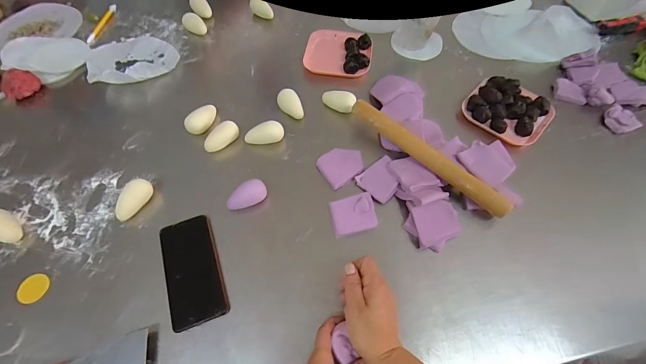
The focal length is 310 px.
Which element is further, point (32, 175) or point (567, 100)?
point (567, 100)

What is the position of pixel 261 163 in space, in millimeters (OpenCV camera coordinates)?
(-112, -33, 562)

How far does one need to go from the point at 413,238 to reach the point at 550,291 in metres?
0.21

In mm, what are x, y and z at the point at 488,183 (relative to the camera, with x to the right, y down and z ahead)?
(277, 2, 518)

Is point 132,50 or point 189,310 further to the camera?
point 132,50

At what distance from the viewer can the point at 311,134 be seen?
1.966ft

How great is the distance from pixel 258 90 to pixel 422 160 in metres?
0.36

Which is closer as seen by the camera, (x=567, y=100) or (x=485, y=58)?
(x=567, y=100)

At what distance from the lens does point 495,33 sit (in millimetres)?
752

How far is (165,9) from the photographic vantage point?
82.5 centimetres

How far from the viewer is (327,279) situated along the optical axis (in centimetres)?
45.1

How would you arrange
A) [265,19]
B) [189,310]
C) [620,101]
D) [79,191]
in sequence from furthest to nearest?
[265,19] → [620,101] → [79,191] → [189,310]

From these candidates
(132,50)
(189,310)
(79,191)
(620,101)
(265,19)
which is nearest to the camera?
(189,310)

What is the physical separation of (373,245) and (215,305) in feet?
0.80

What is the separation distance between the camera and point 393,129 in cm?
53.6

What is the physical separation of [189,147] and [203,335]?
1.073 feet

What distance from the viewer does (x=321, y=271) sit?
457mm

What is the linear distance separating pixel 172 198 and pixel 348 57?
45.6cm

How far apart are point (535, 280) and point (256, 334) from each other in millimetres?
413

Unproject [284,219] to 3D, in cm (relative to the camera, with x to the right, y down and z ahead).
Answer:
(-6.3, 6.1, 50.2)

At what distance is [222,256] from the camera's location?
1.542 feet

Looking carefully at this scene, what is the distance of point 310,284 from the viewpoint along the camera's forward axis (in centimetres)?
44.8

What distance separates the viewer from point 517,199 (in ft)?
1.69
